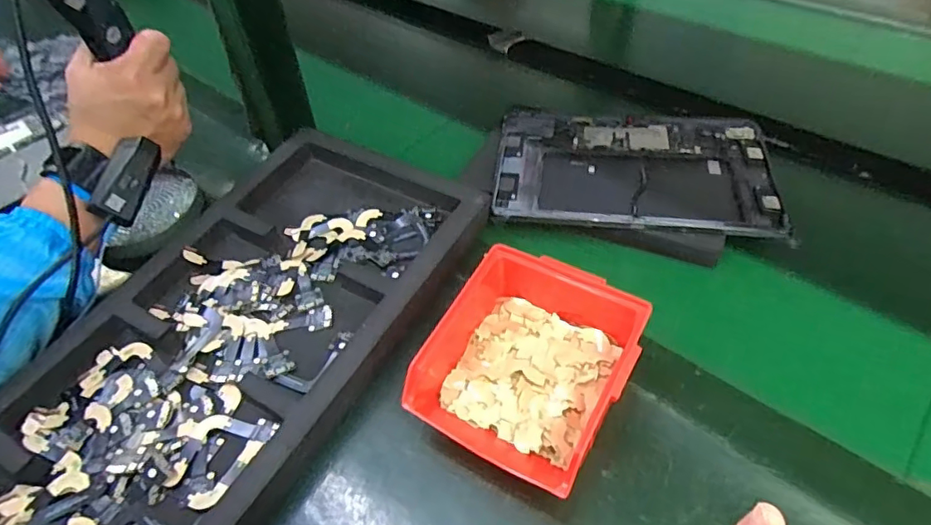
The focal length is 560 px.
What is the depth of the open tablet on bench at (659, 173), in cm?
54.4
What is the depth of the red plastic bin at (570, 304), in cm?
38.5
